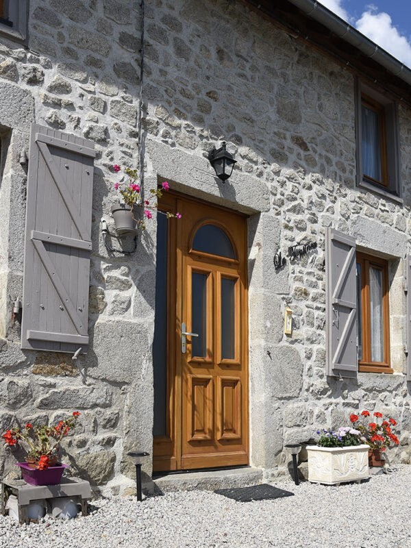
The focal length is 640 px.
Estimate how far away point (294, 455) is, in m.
5.330
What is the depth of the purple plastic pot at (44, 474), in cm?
354.9
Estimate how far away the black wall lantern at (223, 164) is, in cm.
519.1
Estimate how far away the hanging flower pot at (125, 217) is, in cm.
437.9
